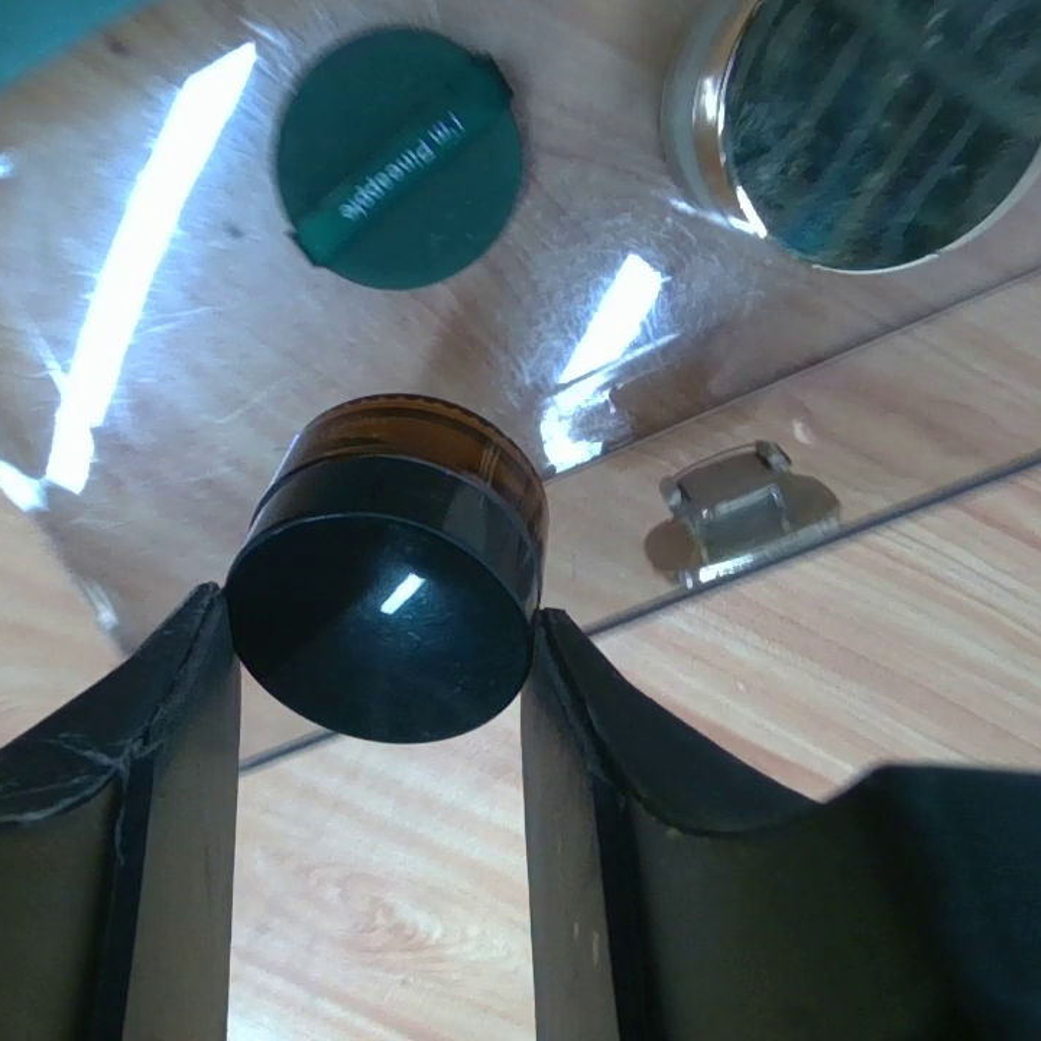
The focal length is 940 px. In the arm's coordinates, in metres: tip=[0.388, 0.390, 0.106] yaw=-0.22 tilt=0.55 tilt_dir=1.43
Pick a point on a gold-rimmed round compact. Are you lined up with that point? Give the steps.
Gold-rimmed round compact: pixel (875, 120)
Where the gripper would land: (391, 624)
Offset right in the image ≈ 0.077 m
Offset up in the image ≈ 0.076 m
Image right, in the arm's axes = (cos(yaw), sin(yaw)) = (cos(-0.22), sin(-0.22)) = (0.976, -0.218)
Image up, in the arm's axes = (-sin(yaw), cos(yaw)) = (0.218, 0.976)
Move = offset right · image right + offset up · image up = 0.077 · (0.976, -0.218) + 0.076 · (0.218, 0.976) = (0.092, 0.057) m
Goal = tip + move = (0.388, 0.390) + (0.092, 0.057) = (0.480, 0.447) m
Length of the move = √(0.092² + 0.057²) = 0.108 m
Lined up (within 0.02 m)? 0.108 ≥ 0.02, so no
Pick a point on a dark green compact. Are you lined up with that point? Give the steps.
Dark green compact: pixel (396, 158)
Where the gripper would land: (391, 624)
Offset right in the image ≈ -0.002 m
Offset up in the image ≈ 0.072 m
Image right, in the arm's axes = (cos(yaw), sin(yaw)) = (cos(-0.22), sin(-0.22)) = (0.976, -0.218)
Image up, in the arm's axes = (-sin(yaw), cos(yaw)) = (0.218, 0.976)
Move = offset right · image right + offset up · image up = -0.002 · (0.976, -0.218) + 0.072 · (0.218, 0.976) = (0.014, 0.071) m
Goal = tip + move = (0.388, 0.390) + (0.014, 0.071) = (0.402, 0.461) m
Length of the move = √(0.014² + 0.071²) = 0.072 m
Lined up (within 0.02 m)? 0.072 ≥ 0.02, so no
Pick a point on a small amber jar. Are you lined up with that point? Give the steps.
Small amber jar: pixel (405, 467)
Where the gripper would land: (391, 624)
Offset right in the image ≈ 0.003 m
Offset up in the image ≈ 0.028 m
Image right, in the arm's axes = (cos(yaw), sin(yaw)) = (cos(-0.22), sin(-0.22)) = (0.976, -0.218)
Image up, in the arm's axes = (-sin(yaw), cos(yaw)) = (0.218, 0.976)
Move = offset right · image right + offset up · image up = 0.003 · (0.976, -0.218) + 0.028 · (0.218, 0.976) = (0.009, 0.027) m
Goal = tip + move = (0.388, 0.390) + (0.009, 0.027) = (0.397, 0.417) m
Length of the move = √(0.009² + 0.027²) = 0.028 m
Lined up (within 0.02 m)? 0.028 ≥ 0.02, so no
